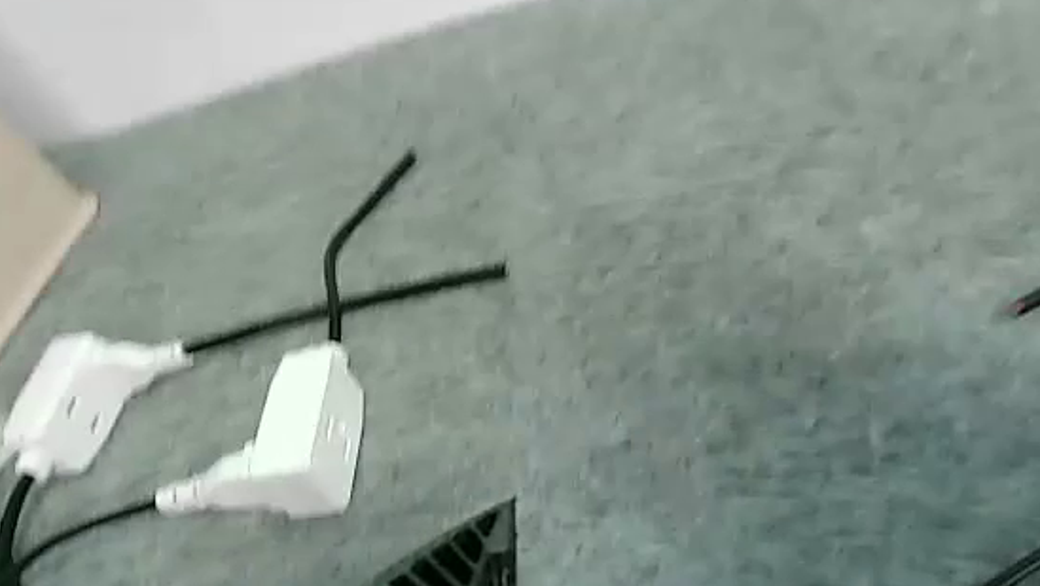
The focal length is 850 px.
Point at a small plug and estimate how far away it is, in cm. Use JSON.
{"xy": [86, 378], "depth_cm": 31.5}
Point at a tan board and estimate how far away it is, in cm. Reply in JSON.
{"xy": [17, 215], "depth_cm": 40.0}
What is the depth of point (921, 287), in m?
0.234
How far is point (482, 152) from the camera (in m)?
0.351
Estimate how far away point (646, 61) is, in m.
0.347
